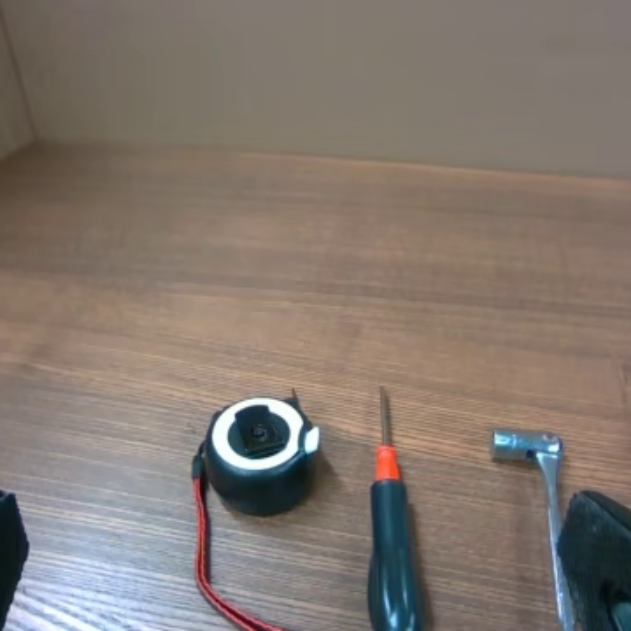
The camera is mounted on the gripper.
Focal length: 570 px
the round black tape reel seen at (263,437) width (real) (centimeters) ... 5.1
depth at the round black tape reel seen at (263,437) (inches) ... 10.7
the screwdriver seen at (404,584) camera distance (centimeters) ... 22.7
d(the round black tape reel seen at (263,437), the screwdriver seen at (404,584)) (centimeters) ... 8.9
